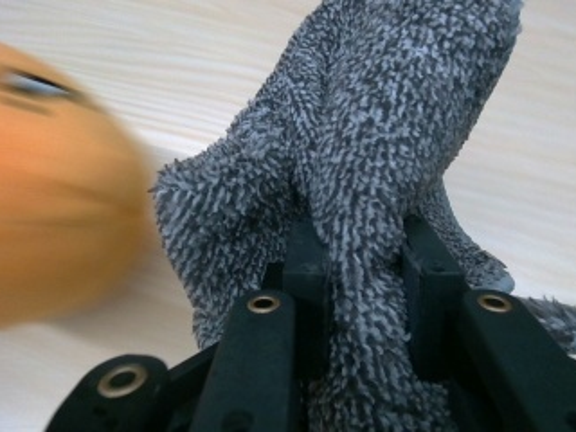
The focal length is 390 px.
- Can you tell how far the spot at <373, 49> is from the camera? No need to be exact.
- 4 in
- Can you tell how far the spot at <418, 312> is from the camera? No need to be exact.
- 3 in
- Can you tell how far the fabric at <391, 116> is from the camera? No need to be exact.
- 3 in
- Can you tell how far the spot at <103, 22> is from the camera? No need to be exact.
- 13 in
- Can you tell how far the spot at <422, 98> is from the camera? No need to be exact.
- 3 in
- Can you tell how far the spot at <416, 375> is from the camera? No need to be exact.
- 3 in
